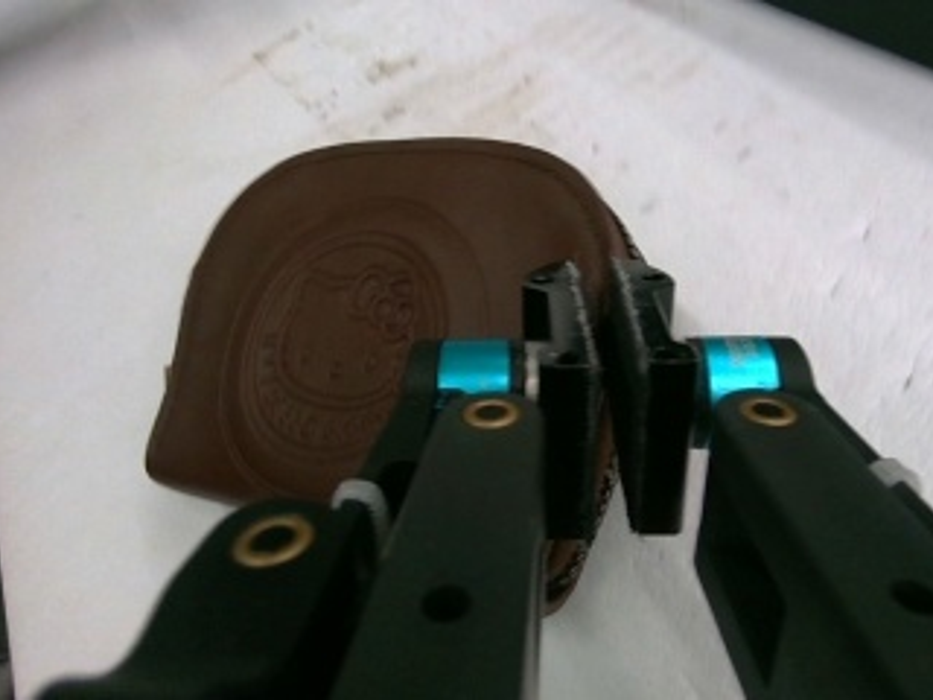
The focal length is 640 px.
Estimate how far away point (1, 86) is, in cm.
33.0
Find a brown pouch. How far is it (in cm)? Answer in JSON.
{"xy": [377, 246], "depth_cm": 16.0}
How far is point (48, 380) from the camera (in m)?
0.196
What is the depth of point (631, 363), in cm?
9.3
